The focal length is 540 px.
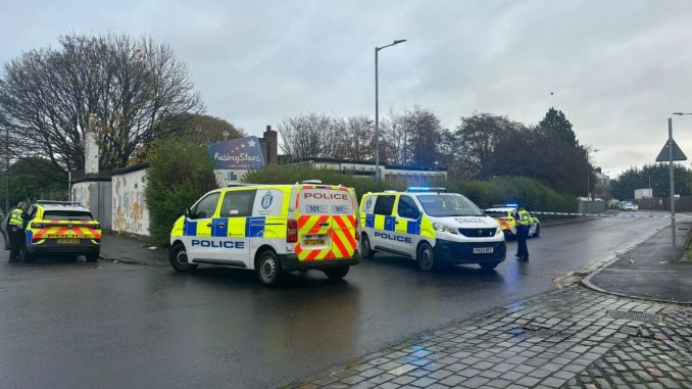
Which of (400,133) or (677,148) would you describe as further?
(400,133)

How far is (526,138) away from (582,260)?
39304mm

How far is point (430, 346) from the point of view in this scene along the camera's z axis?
593 centimetres

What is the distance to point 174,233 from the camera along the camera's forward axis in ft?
40.0

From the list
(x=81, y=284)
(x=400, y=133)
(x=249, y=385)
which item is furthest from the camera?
(x=400, y=133)

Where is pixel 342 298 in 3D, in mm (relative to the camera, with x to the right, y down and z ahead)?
(-58, 1703, 8797)

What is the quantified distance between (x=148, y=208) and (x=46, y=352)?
13.0 meters

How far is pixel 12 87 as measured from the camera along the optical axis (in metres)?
31.1

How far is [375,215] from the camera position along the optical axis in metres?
14.7

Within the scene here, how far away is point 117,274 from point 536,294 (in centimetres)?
890

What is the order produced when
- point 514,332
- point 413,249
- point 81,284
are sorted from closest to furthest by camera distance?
point 514,332 → point 81,284 → point 413,249

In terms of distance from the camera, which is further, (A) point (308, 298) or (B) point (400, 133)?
(B) point (400, 133)

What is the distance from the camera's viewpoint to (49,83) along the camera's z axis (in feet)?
103

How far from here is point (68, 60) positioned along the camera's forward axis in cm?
3148

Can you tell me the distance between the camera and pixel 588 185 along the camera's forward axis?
5994 centimetres

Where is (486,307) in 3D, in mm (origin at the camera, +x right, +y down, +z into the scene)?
(2123, 1714, 8133)

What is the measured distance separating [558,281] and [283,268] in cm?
567

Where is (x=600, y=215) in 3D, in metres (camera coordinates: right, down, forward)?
(24.64, 2.07, 52.03)

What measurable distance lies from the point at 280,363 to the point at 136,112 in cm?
3133

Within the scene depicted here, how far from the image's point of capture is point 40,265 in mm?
13938

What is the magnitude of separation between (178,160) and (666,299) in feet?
47.4

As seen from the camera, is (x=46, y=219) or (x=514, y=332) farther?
(x=46, y=219)

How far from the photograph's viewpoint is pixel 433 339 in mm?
6242
